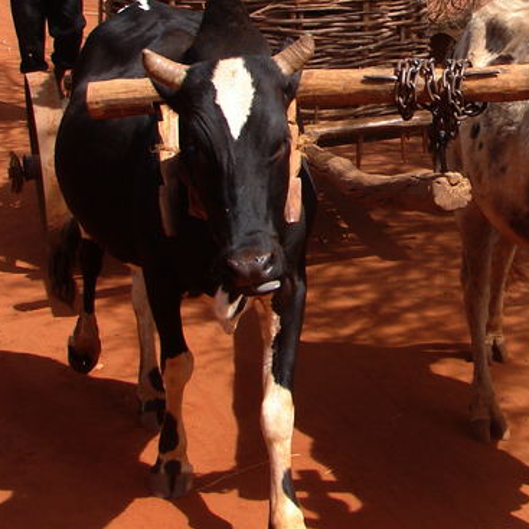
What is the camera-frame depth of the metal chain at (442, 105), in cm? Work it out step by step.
Opposite edges: (435, 60), (435, 171)
Physical size across the line of sight ~ 34.8 cm
Size in pixels = 171 - 60 = 111 px
Focal length ~ 1090 px
Distance from the camera = focal length * physical size / size in pixels = 1090 * 34.8 / 111 = 341.7 cm
